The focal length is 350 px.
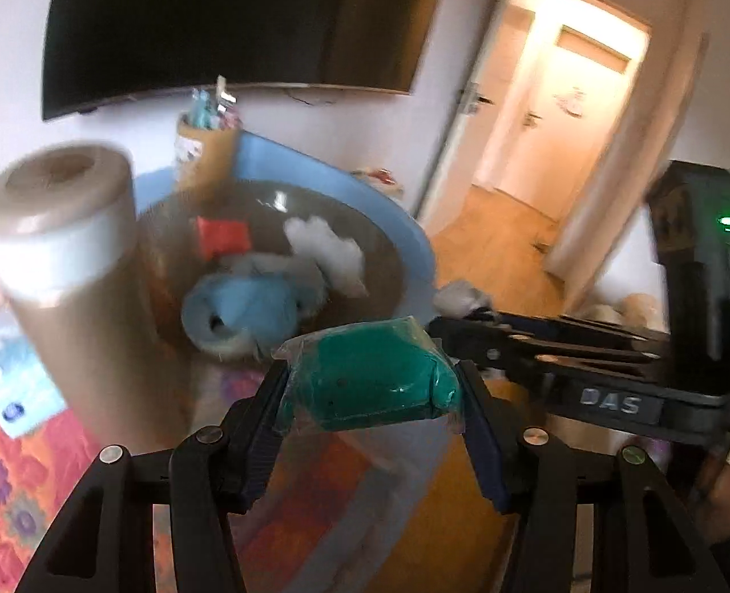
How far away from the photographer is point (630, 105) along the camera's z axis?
1.616 m

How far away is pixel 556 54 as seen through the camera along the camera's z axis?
8.017 feet

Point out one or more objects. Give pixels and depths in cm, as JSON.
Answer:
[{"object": "tall brown cylinder", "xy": [84, 285], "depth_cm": 9.5}]

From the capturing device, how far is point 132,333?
0.429 ft

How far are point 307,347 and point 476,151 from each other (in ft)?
7.218

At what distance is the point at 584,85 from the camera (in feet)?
8.106

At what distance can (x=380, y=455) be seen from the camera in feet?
0.836

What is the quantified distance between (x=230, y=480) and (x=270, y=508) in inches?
6.72

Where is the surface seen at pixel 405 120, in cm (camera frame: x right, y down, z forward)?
(13.9, -61.0, 110.1)

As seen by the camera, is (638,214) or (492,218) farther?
(492,218)

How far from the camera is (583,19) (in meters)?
2.021

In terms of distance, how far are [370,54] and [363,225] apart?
504 millimetres

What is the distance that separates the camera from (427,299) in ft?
1.418

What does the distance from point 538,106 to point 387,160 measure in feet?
9.037

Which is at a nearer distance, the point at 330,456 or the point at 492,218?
the point at 330,456

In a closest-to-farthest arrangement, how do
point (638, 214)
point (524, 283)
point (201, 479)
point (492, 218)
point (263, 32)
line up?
point (201, 479)
point (263, 32)
point (638, 214)
point (524, 283)
point (492, 218)

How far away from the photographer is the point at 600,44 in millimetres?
2103

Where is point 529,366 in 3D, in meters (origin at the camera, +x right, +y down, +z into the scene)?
(0.072, 0.031, 0.139)
